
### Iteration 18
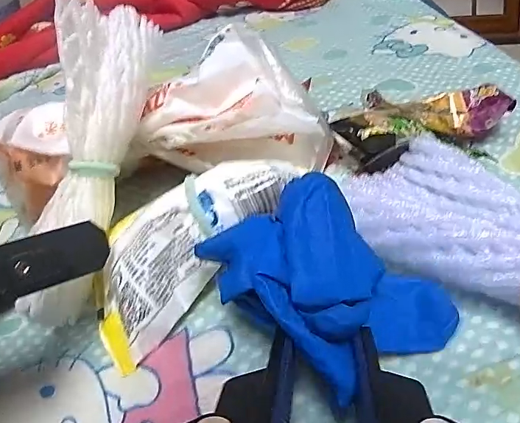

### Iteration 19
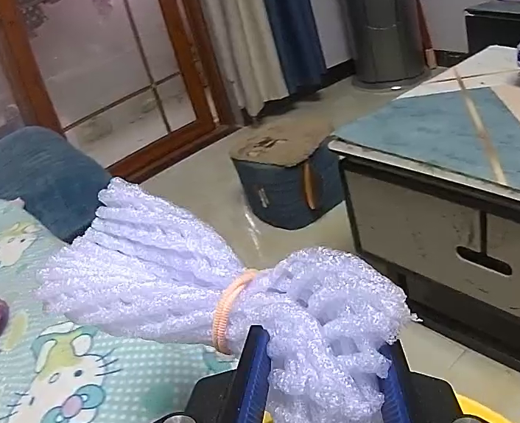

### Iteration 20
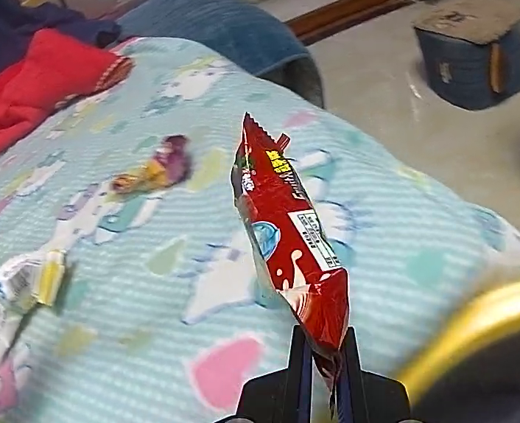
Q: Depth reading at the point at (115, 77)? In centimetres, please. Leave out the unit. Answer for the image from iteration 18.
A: 17.5
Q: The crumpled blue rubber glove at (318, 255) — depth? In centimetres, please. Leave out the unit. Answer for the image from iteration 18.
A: 12.6
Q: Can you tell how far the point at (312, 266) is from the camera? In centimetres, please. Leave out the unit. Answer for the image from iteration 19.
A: 11.8
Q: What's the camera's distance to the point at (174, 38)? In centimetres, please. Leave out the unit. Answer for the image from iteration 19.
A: 208.9
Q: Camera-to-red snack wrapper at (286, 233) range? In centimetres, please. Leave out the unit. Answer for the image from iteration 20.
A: 13.7
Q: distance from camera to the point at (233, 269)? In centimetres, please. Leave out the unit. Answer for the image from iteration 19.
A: 14.8
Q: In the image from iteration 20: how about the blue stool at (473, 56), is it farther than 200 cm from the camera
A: nope
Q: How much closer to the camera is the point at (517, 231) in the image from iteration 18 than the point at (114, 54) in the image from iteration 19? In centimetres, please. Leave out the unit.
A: 183.6
